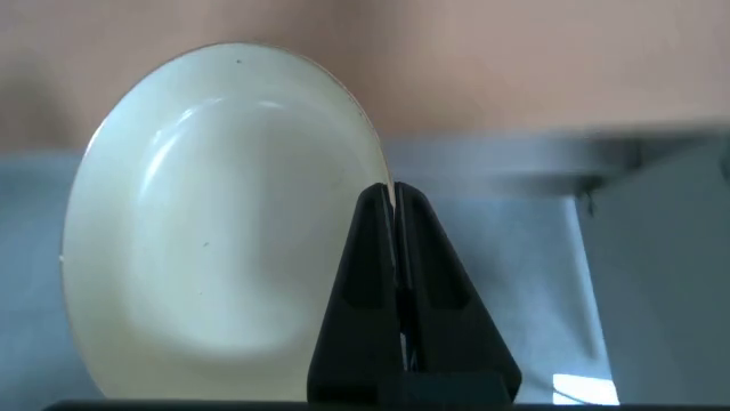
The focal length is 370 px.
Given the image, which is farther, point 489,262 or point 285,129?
point 489,262

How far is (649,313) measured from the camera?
38.9 cm

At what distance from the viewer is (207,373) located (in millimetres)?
147

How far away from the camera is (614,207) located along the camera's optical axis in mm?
462

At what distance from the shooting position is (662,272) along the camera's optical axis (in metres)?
0.35

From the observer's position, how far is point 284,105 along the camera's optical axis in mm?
158

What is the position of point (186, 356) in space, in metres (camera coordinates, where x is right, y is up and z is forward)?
(-0.071, -0.061, 0.151)

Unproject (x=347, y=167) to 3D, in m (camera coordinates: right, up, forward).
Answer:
(-0.006, 0.015, 0.151)

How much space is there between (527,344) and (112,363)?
88.5 cm

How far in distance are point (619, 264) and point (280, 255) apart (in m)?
0.47

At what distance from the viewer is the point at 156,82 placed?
0.15 meters

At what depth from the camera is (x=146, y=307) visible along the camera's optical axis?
15.7 centimetres

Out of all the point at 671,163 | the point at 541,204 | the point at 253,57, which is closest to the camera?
the point at 253,57

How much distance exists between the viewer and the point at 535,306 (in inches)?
33.21

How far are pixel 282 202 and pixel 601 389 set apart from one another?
0.92 m

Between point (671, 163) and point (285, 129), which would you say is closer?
point (285, 129)

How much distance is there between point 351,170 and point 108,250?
10.8 cm

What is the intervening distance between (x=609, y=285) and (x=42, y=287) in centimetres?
84.5

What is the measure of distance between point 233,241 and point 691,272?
0.35 metres

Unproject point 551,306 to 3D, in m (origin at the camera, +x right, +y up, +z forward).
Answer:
(0.424, -0.226, 0.832)

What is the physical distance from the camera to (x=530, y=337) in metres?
0.84

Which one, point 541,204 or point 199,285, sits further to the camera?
point 541,204

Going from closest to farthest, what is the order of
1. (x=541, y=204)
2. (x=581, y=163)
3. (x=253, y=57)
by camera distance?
(x=253, y=57) → (x=581, y=163) → (x=541, y=204)
